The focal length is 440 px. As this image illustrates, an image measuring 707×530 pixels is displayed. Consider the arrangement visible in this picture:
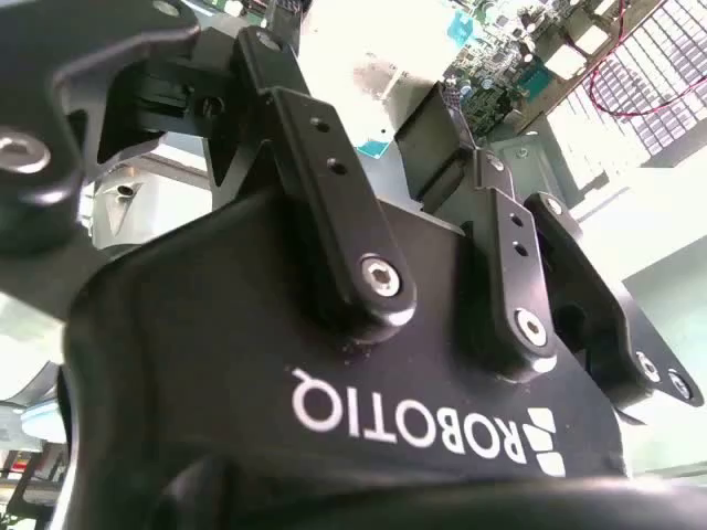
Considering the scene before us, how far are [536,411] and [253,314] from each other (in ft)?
0.180

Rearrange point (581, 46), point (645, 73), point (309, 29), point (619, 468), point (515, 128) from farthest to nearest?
1. point (515, 128)
2. point (581, 46)
3. point (645, 73)
4. point (309, 29)
5. point (619, 468)

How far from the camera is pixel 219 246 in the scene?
2.79 inches

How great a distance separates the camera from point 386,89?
14.8 centimetres

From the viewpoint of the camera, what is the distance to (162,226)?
39.7cm

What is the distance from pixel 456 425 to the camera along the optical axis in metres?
0.070

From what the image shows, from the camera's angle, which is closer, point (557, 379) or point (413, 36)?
point (557, 379)

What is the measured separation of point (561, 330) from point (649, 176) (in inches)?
6.18

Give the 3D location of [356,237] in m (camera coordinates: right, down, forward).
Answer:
(0.001, -0.004, 0.074)

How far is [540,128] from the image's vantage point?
1.039 feet

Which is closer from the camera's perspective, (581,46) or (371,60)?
(371,60)

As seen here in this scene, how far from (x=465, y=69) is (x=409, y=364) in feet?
1.010

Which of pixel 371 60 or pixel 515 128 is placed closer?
pixel 371 60

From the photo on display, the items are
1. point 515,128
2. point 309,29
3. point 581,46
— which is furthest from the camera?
point 515,128

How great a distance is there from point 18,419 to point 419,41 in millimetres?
364

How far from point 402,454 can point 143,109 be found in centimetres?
9.6

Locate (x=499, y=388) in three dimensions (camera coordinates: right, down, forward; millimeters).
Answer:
(27, 23, 80)

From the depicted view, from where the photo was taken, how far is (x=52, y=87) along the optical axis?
0.073m

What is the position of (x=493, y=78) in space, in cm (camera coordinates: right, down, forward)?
(10.8, -14.0, 33.1)

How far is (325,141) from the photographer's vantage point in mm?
89

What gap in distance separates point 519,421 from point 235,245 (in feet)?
0.191

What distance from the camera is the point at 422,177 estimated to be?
0.149 metres

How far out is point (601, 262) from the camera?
12.1 centimetres
